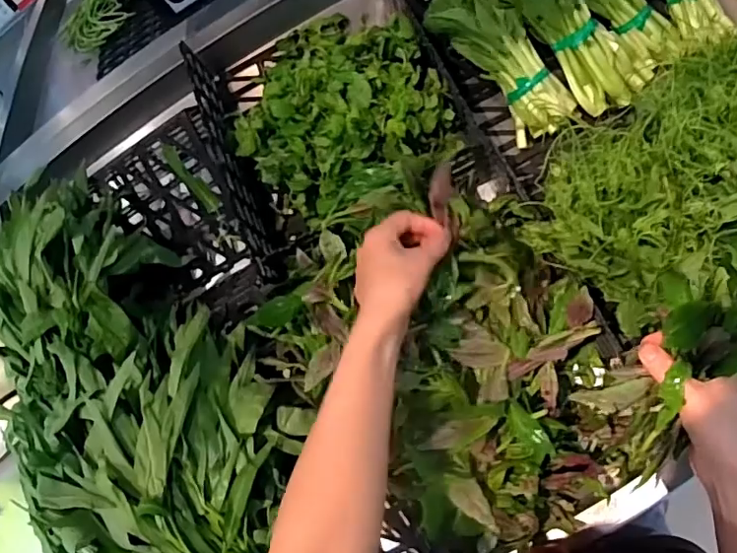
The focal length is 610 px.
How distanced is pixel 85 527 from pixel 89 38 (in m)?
0.825

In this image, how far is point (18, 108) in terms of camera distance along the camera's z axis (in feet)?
3.020

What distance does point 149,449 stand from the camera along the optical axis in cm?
52.5

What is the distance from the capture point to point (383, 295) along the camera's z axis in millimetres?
475

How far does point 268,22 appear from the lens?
2.480 feet

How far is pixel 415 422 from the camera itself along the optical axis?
0.540 meters

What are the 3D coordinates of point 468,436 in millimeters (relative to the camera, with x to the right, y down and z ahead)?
(86, 147, 537)

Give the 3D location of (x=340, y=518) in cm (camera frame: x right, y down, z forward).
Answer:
(-2.6, 16.6, 39.5)

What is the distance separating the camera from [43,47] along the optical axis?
3.360ft

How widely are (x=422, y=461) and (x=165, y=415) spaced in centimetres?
24.2

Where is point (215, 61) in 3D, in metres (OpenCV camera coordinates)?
(-0.221, -0.282, 0.782)

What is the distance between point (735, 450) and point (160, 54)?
787 mm

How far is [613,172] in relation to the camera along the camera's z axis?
18.71 inches

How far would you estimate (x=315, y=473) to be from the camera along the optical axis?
0.409 meters

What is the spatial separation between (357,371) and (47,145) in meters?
0.631

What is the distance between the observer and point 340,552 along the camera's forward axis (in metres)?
0.380
